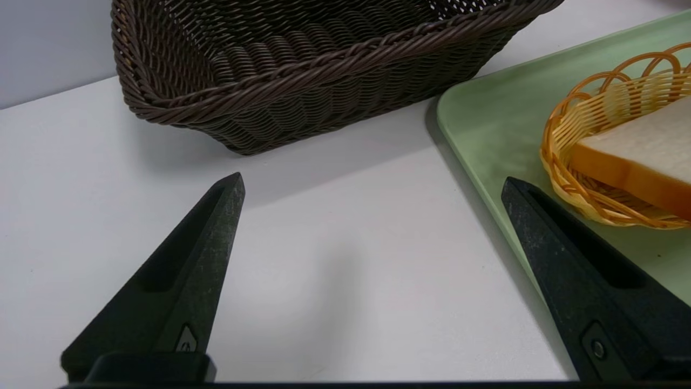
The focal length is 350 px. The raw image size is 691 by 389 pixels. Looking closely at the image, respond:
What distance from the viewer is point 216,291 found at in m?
0.093

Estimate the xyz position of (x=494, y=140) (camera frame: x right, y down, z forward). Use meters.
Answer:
(0.121, -0.046, 0.282)

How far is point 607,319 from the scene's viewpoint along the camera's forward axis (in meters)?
0.071

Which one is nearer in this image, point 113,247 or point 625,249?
point 625,249

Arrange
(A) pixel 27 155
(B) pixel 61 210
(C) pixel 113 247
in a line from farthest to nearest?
(A) pixel 27 155 > (B) pixel 61 210 > (C) pixel 113 247

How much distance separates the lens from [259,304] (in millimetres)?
239

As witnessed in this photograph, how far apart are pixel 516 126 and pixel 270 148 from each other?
0.206 meters

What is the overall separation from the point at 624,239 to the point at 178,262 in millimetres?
277

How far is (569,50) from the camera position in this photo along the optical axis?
1.002ft

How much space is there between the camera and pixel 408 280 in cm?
23.8

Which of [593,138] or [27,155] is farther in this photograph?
[27,155]

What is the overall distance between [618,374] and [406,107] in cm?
26.7

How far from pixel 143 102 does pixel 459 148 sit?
221 millimetres

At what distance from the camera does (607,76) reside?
0.233m

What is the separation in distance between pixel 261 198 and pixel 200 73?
0.131m

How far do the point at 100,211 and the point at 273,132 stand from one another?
0.163 metres

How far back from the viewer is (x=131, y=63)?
217 millimetres

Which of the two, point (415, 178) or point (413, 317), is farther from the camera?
point (415, 178)

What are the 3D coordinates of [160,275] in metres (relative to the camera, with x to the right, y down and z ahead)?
(-0.041, 0.017, 0.077)

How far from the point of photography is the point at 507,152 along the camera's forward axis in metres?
0.275

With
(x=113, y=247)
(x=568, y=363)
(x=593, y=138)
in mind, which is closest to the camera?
(x=568, y=363)

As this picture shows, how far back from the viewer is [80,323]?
0.246m

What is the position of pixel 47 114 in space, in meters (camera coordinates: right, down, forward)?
(-0.305, -0.084, 0.353)
